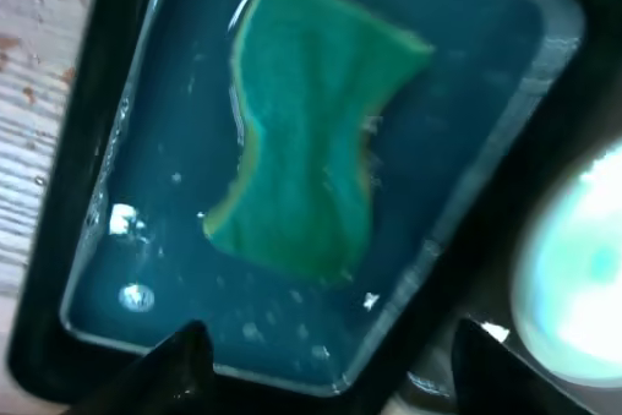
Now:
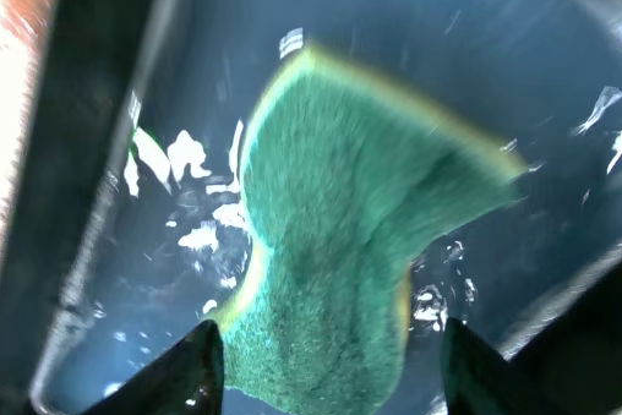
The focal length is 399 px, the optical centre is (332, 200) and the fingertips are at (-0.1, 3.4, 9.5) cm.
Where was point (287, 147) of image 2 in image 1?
[270, 33]
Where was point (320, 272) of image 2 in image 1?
[301, 137]
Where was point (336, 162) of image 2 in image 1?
[304, 43]
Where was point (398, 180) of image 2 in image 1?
[348, 51]
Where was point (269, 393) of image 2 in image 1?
[266, 251]
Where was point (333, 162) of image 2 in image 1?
[303, 43]
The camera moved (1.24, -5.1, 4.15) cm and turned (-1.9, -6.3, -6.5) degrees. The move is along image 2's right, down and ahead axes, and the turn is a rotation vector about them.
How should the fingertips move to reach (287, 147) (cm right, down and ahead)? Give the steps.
Same point in image 1: (270, 33)
Lens distortion: small
With the camera's turn undone = (270, 33) rotated by (1.9, 6.3, 6.5) degrees = (334, 15)
Disparity in y = 15 - 147 = -132 px
Pixels from centre = 15 - 200 = -185 px
Depth = (focal length * move down - pixels from centre * move ahead) / disparity = (399 * (-5.1) - (-185) * 4.15) / (-132) = (-2034.9 - (-767.75)) / (-132) = -1267.15 / (-132) = 9.6 cm
Right of the camera = (x - centre x) * depth / focal length = (287 - 332) * 9.6 / 399 = -1.1 cm
Down from the camera = (y - centre y) * depth / focal length = (147 - 200) * 9.6 / 399 = -1.3 cm
Offset = (right, down, depth) - fingertips = (-1.1, -1.3, 9.6) - (-0.1, 3.4, 9.5) = (-1.0, -4.7, 0.1) cm
Would closing now pinch that exact spot? no
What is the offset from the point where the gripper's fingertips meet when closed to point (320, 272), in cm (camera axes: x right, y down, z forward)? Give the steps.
Same point in image 1: (301, 137)
Lens distortion: small
With the camera's turn undone = (301, 137) rotated by (1.9, 6.3, 6.5) degrees = (353, 123)
Disparity in y = 123 - 272 = -149 px
Pixels from centre = 123 - 200 = -77 px
Depth = (focal length * move down - pixels from centre * move ahead) / disparity = (399 * (-5.1) - (-77) * 4.15) / (-149) = (-2034.9 - (-319.55)) / (-149) = -1715.35 / (-149) = 11.5 cm
Right of the camera = (x - centre x) * depth / focal length = (320 - 332) * 11.5 / 399 = -0.3 cm
Down from the camera = (y - centre y) * depth / focal length = (272 - 200) * 11.5 / 399 = 2.1 cm
Offset = (right, down, depth) - fingertips = (-0.3, 2.1, 11.5) - (-0.1, 3.4, 9.5) = (-0.2, -1.3, 2.0) cm
Would closing now pinch that exact spot? no
